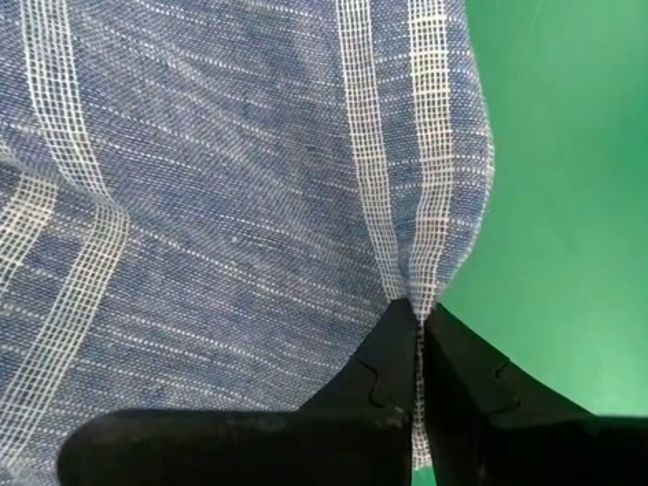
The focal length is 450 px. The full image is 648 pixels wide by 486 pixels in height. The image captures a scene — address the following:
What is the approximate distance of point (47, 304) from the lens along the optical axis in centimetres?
11.5

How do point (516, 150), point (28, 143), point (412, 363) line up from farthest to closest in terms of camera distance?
point (516, 150), point (28, 143), point (412, 363)

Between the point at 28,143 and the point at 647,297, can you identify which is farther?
the point at 647,297

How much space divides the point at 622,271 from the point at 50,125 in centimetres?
20.1

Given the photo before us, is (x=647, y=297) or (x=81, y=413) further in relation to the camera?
(x=647, y=297)

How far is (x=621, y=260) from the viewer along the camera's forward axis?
0.560 feet

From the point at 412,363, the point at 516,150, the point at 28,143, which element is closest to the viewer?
the point at 412,363

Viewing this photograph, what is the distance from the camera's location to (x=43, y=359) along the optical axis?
0.12 m

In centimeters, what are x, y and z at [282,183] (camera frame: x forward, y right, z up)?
(12.7, -1.2, 1.7)

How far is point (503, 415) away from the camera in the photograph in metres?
0.06

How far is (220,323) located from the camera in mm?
125

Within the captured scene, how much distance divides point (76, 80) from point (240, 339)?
0.253ft

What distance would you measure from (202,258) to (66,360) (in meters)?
0.04

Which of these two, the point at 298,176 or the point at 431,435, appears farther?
the point at 298,176

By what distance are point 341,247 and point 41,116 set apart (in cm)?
8.0

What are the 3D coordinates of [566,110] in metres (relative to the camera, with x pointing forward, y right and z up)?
(0.158, 0.090, 0.049)

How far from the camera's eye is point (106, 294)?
0.12 meters

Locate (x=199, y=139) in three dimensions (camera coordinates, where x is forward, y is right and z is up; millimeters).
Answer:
(122, -33, 28)

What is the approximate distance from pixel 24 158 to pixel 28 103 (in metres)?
0.01

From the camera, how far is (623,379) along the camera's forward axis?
0.18m

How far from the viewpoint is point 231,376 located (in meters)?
0.13

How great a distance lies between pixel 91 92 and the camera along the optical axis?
0.371 ft

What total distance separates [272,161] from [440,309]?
0.205 ft
